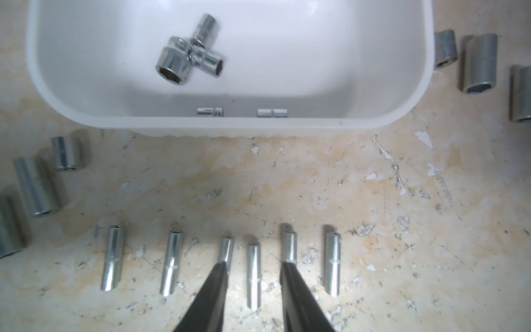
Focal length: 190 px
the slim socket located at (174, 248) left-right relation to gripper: left
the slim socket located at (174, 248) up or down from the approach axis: down
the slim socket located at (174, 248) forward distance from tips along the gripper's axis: 4.6 cm
